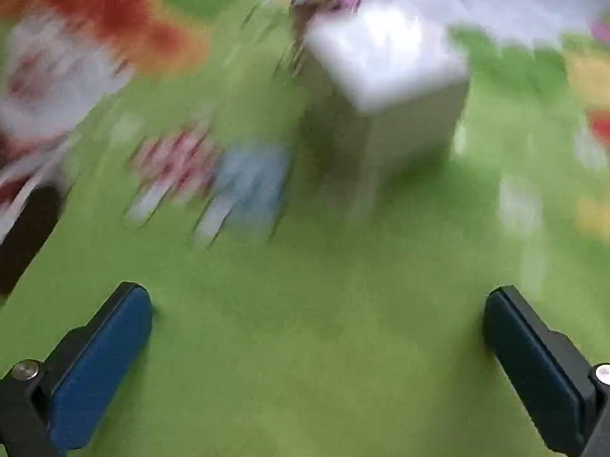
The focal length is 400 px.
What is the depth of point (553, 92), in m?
0.167
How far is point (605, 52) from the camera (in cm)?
19.1
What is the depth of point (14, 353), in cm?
9.6
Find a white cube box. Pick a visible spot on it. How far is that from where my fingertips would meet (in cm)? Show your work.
Where the fingertips would meet: pixel (317, 274), depth ≈ 13.1 cm
White cube box: pixel (389, 92), depth ≈ 10.7 cm
Forward = object depth − fingertip depth = 10.7 − 13.1 = -2.4 cm
Right of the fingertips ≈ 2.0 cm
Down from the fingertips ≈ -5.6 cm
Distance = √(forward² + right² + down²) = √((-2.4)² + 2.0² + (-5.6)²) = 6.4 cm
